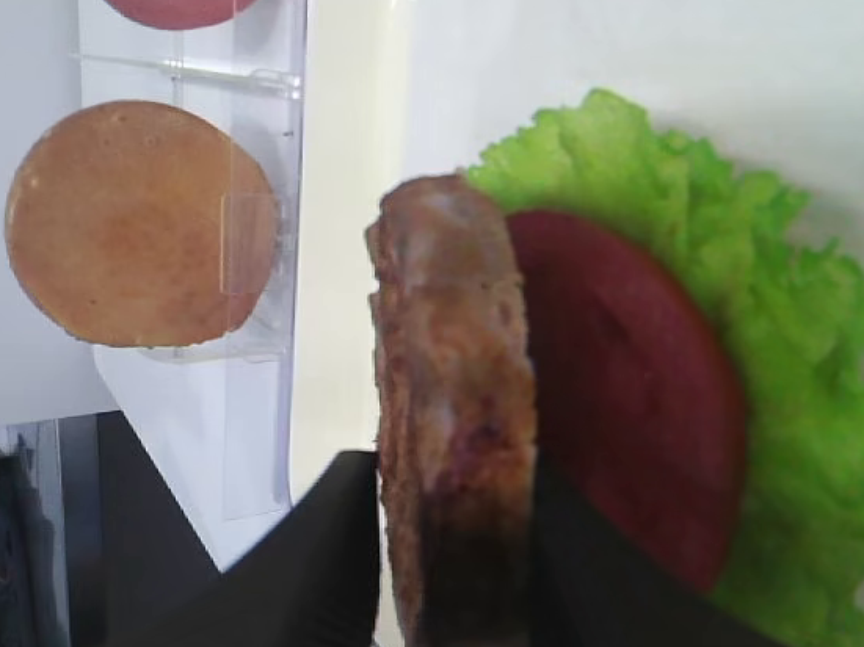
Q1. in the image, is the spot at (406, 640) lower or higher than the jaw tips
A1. lower

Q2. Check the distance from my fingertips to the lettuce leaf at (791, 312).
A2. roughly 2.3 in

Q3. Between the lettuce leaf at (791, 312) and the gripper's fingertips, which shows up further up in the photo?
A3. the lettuce leaf at (791, 312)

